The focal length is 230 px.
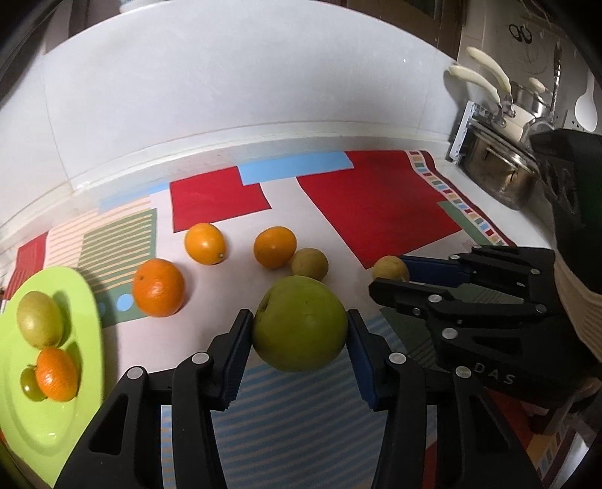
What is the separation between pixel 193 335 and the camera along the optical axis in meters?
0.142

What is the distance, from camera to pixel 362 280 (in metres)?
0.186

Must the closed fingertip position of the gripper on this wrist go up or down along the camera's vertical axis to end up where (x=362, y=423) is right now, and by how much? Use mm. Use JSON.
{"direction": "down", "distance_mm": 68}

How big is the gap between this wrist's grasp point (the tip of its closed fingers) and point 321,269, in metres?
0.050

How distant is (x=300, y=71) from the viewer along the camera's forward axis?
0.224 meters

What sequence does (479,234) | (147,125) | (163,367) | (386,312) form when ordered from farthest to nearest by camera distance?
(479,234) > (147,125) > (386,312) > (163,367)

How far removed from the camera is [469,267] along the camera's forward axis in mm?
127

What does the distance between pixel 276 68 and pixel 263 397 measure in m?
0.325

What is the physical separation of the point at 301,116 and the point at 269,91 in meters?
0.061

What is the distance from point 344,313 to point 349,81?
0.318 m

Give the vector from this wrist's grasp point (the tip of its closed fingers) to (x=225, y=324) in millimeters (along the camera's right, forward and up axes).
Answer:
(-51, 20, -13)

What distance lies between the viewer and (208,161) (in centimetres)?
25.3

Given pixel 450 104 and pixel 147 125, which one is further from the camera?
pixel 450 104

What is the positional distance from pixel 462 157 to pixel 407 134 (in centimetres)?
19.2

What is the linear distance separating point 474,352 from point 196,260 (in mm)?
188

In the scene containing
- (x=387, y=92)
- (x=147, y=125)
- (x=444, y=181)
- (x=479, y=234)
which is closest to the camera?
(x=147, y=125)

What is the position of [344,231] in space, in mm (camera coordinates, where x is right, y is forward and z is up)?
(46, 224, 23)

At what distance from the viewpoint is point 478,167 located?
360 millimetres

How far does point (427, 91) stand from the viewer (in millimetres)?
303

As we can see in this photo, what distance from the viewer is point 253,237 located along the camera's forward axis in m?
0.209

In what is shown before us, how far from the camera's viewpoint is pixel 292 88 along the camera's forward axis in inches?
9.46

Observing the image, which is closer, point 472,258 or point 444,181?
point 472,258

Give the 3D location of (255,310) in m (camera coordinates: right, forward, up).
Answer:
(-0.031, 0.160, -0.039)

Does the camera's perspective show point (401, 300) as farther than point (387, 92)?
No

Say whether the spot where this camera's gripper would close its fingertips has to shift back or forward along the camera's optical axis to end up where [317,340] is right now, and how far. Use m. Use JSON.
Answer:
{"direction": "back", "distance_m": 0.038}

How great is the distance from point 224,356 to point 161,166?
9.85 inches

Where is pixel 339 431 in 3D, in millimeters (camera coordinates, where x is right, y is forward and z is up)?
(25, 107, -105)
